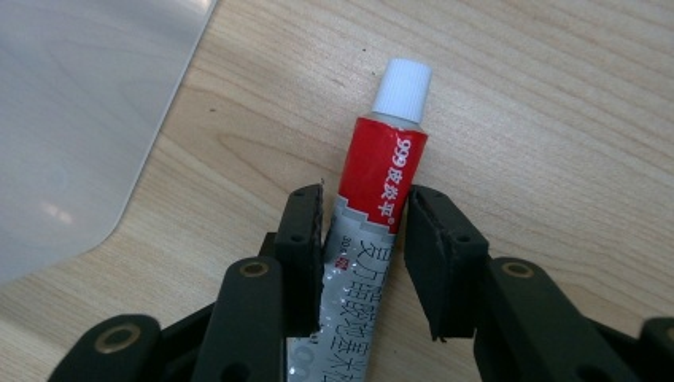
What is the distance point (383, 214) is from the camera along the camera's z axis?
0.096 meters

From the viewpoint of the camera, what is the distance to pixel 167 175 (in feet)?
0.399

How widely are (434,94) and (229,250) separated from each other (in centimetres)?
8.8

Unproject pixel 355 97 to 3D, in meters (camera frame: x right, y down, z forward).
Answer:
(0.006, -0.031, 0.115)

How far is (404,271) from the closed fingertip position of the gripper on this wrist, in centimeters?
2.7

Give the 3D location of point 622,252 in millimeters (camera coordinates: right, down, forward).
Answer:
(94, 20, 113)

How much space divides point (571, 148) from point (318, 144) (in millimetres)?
83

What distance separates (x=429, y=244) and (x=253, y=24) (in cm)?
9.1

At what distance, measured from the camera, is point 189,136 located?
0.393 feet

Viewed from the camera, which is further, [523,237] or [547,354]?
[523,237]

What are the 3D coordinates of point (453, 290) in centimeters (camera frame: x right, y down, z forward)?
(2.4, 2.1, 7.1)

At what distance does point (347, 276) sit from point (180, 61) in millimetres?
91

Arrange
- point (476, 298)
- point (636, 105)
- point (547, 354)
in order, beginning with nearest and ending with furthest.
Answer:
point (547, 354)
point (476, 298)
point (636, 105)

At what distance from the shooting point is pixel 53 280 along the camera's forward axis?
0.128 m

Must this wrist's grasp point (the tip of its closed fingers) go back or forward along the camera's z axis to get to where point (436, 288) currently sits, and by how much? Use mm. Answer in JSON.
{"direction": "back", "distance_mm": 37}

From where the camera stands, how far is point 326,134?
0.117 m

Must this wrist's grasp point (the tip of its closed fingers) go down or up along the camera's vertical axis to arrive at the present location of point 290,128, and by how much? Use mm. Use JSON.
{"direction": "up", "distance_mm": 28}

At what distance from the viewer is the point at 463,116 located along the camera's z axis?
0.371 feet

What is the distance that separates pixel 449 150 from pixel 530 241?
41 mm

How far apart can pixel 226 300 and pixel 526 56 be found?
113 millimetres

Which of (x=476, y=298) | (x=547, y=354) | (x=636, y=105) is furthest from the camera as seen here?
(x=636, y=105)

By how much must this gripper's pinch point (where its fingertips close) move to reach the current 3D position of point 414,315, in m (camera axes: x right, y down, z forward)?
(0.018, 0.037, 0.008)

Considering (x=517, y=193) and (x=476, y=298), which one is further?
(x=517, y=193)

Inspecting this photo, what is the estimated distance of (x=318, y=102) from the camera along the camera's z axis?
11.6 cm

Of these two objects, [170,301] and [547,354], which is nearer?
[547,354]

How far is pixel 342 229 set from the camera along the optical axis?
9.8cm

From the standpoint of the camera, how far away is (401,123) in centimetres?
10.0
